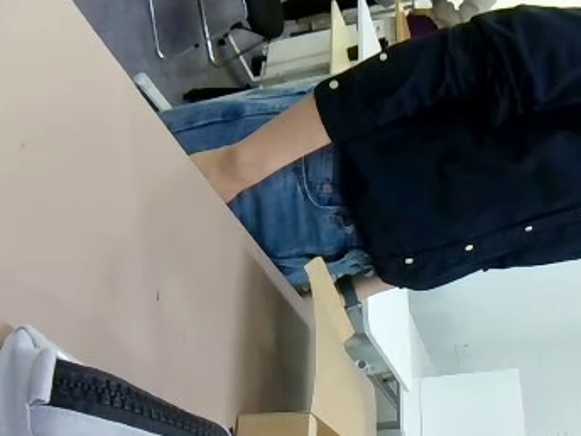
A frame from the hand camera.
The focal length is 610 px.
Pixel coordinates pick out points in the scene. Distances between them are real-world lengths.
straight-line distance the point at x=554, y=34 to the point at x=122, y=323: 61.0cm.
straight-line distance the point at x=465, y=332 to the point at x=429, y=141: 286.5cm.
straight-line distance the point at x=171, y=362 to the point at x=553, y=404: 329.5cm.
